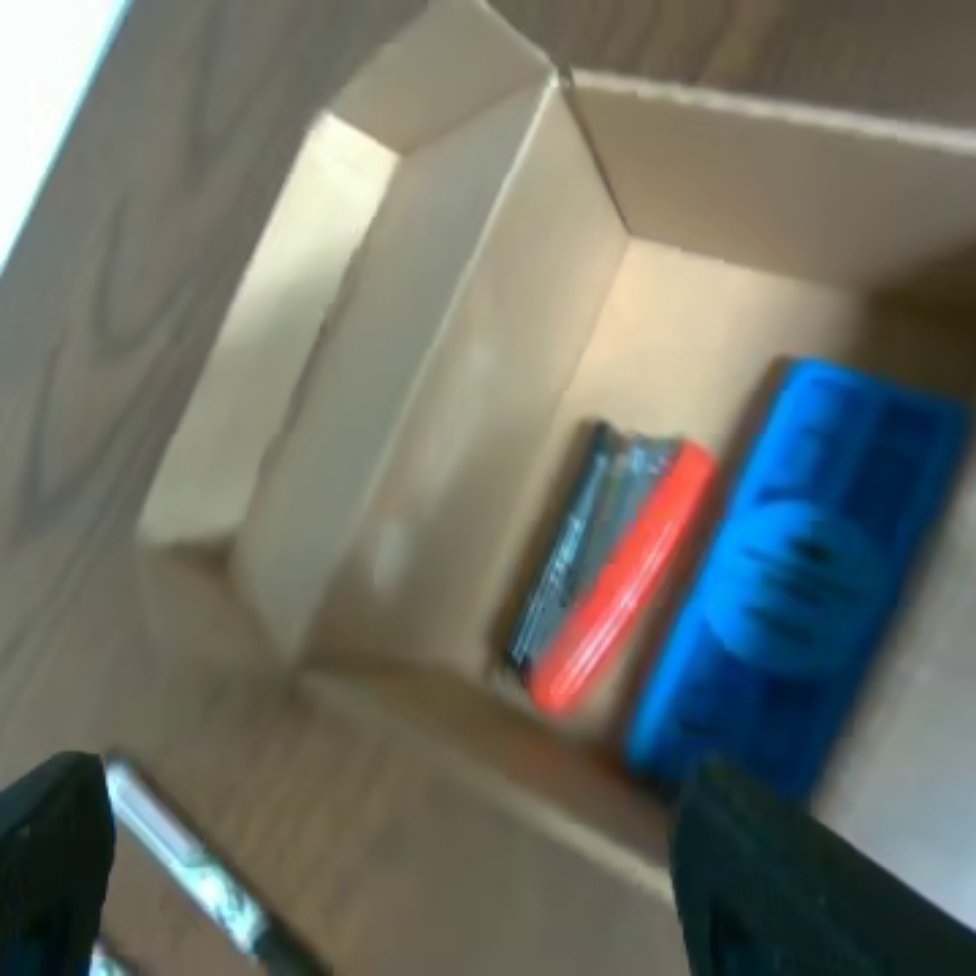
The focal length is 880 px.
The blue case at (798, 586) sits 21 centimetres from the gripper's fingertips.
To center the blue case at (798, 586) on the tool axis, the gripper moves 12 centimetres right and 7 centimetres down.
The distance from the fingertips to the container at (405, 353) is 19 centimetres.
